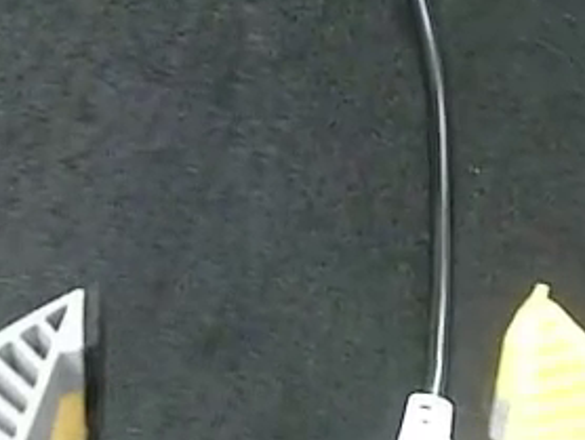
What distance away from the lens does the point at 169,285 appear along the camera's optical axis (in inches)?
8.67

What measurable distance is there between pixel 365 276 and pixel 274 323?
0.97 inches

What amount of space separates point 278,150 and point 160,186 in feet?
0.101

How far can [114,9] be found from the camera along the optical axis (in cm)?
24.2

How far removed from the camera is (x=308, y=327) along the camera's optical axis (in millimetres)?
224

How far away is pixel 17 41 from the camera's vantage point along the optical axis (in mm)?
234

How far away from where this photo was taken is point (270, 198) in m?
0.232

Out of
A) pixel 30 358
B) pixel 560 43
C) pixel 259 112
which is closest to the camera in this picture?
pixel 30 358

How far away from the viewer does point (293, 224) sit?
0.231 metres

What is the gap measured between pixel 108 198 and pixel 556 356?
12.3 cm

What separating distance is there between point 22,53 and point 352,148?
8.6 cm

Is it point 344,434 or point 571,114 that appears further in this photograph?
point 571,114

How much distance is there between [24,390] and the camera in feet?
0.345

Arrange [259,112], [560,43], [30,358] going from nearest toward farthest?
[30,358]
[259,112]
[560,43]

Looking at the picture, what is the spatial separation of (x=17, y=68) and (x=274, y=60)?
0.215 feet

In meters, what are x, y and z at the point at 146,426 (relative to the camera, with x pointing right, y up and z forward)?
(-0.032, -0.045, 0.209)

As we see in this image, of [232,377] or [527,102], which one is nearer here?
[232,377]

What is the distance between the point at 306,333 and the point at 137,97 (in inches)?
2.77

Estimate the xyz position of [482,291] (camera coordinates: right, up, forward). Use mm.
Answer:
(44, -16, 235)

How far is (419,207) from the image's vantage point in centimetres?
23.9

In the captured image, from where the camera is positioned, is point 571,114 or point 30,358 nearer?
point 30,358

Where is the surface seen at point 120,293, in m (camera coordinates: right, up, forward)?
(-0.039, -0.017, 0.217)

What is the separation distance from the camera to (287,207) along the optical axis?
23.2 cm
